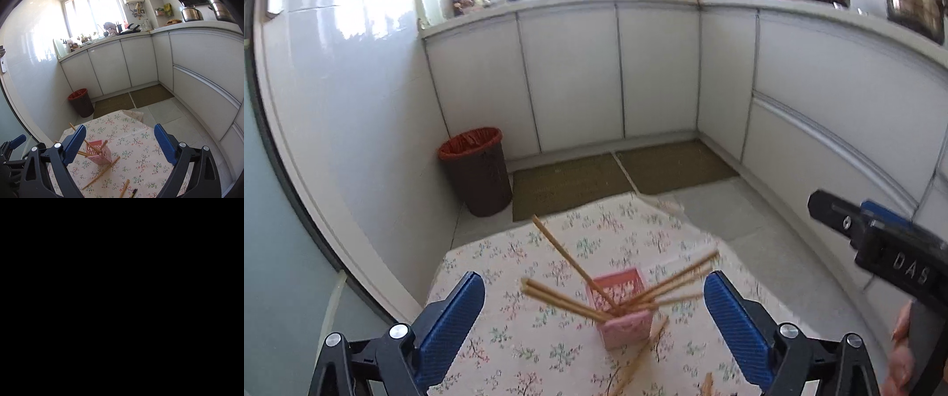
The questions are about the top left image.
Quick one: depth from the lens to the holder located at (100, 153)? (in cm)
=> 29.6 centimeters.
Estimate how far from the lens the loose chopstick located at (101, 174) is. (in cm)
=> 29.8 centimeters.
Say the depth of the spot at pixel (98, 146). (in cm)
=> 36.1 centimeters.
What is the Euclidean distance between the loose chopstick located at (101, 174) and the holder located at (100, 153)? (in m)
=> 0.120 meters.
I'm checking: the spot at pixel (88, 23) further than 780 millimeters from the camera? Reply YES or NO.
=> YES.
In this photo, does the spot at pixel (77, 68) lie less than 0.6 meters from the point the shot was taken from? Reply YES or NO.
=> NO.
